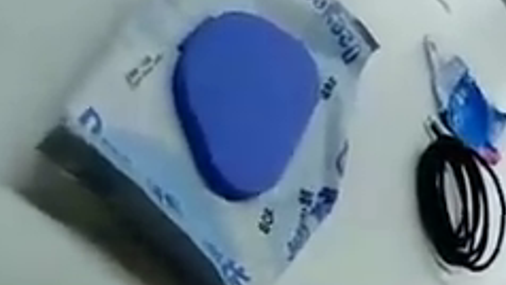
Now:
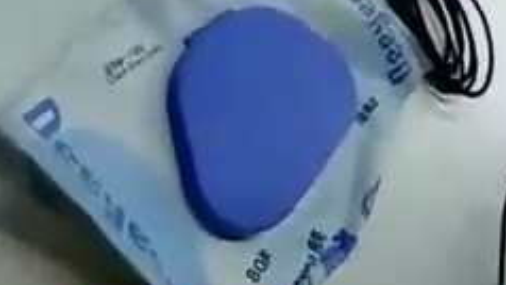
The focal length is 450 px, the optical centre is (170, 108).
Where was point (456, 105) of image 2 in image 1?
[456, 276]
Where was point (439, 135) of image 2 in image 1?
out of view
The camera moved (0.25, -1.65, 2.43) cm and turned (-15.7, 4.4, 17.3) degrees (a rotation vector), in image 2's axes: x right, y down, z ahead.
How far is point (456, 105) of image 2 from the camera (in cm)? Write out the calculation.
Match in image 1: (456, 276)
Lens distortion: too large to triangulate
Depth ≈ 28.1 cm
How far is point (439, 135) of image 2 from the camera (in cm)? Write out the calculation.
Match in image 1: out of view, so can't triangulate
Depth ≈ 25.4 cm
